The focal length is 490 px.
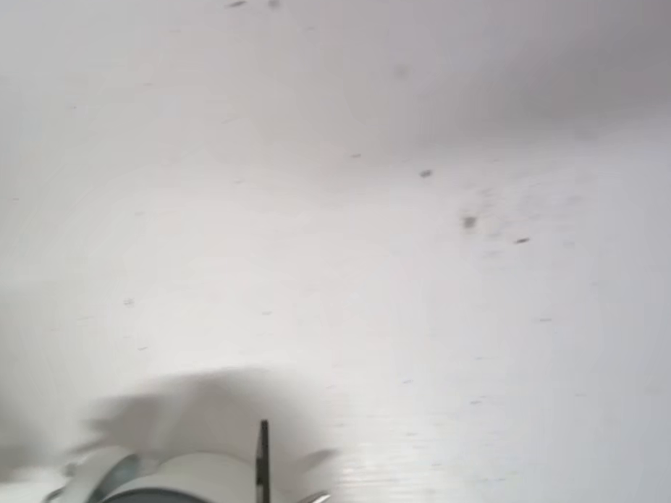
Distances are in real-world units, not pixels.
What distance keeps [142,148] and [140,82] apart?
0.088 feet

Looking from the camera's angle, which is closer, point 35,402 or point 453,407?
point 453,407

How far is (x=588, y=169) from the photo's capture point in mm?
205

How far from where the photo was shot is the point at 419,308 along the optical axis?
21.6 centimetres

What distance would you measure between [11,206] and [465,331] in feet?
0.759

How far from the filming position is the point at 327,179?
0.710ft

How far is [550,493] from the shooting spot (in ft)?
0.703

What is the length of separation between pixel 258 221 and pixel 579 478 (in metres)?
0.169

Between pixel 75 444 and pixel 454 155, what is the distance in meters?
0.234

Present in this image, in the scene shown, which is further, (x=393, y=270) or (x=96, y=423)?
(x=96, y=423)

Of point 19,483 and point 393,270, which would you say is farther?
point 19,483

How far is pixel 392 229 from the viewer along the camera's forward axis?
215mm

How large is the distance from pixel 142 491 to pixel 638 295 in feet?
0.682

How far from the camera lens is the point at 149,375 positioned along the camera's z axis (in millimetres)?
233

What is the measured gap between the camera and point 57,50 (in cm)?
22.7

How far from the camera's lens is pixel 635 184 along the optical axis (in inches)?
8.03

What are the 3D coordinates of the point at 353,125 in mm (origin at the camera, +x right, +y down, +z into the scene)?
(5, -47, 214)

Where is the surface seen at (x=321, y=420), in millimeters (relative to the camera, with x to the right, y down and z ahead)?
(-7, 75, 224)

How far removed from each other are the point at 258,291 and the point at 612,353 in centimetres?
14.5

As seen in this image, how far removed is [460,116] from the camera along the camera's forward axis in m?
0.209

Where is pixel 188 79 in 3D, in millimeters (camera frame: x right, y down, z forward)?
(-67, -71, 221)
